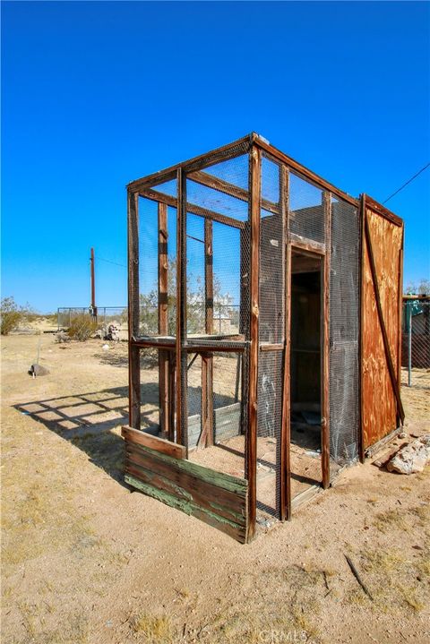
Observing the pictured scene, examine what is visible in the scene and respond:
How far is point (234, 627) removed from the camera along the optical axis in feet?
6.82

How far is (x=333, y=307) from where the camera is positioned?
398cm

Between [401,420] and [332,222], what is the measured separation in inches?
135

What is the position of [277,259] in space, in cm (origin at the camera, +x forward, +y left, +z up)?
(328, -55, 56)

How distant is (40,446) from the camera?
5.13 m

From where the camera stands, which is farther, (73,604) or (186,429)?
(186,429)

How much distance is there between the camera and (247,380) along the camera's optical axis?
2906 mm

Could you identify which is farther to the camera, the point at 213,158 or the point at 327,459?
the point at 327,459

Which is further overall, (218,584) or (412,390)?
(412,390)

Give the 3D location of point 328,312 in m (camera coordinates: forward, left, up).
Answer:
(3.85, -1.18, 0.10)

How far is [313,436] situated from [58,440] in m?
3.77

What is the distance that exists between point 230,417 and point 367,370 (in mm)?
2024

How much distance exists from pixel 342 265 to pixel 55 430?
494cm

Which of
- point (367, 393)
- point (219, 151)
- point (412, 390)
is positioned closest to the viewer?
point (219, 151)

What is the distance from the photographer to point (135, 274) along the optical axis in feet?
13.4

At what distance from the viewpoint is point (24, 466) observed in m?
4.47

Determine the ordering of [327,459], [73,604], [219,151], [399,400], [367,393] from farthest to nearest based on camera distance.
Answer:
[399,400] > [367,393] > [327,459] > [219,151] > [73,604]

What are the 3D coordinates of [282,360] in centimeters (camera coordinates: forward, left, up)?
(327, -60, -34)

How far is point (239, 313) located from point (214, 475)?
5.80 feet

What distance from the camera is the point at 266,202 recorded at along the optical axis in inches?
155

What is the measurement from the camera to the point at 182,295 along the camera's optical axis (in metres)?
3.46

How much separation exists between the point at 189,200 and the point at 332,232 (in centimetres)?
159

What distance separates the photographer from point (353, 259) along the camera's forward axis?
4.35 metres
